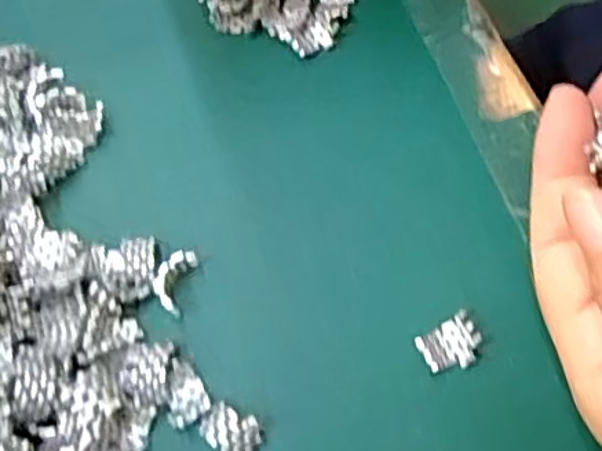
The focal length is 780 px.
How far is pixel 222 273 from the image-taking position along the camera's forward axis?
0.237 meters

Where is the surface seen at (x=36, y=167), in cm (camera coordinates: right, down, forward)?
(-7.8, -1.8, 23.9)

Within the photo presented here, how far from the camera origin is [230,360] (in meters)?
0.225

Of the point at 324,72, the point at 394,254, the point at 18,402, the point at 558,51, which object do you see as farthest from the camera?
the point at 558,51

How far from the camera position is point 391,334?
0.225 meters

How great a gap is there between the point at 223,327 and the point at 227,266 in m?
0.019

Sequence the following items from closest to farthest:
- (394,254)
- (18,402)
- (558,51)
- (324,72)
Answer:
(18,402), (394,254), (324,72), (558,51)

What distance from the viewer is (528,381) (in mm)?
213

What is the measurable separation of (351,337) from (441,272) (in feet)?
0.106

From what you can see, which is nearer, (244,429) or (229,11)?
(244,429)

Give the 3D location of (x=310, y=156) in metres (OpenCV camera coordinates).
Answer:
(0.003, -0.022, 0.249)

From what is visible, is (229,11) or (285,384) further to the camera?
(229,11)

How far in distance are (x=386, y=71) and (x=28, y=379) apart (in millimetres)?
141

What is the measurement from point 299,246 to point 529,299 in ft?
0.230

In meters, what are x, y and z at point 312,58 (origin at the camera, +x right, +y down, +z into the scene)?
(0.004, -0.057, 0.261)

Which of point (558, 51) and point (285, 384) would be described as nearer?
point (285, 384)

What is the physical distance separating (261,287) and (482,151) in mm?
81

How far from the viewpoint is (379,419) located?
8.47 inches

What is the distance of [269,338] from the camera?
8.96 inches

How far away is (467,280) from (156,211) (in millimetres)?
97

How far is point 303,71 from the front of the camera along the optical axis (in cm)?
26.1

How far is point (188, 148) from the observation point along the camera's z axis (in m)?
0.255

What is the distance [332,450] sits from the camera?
8.37 inches
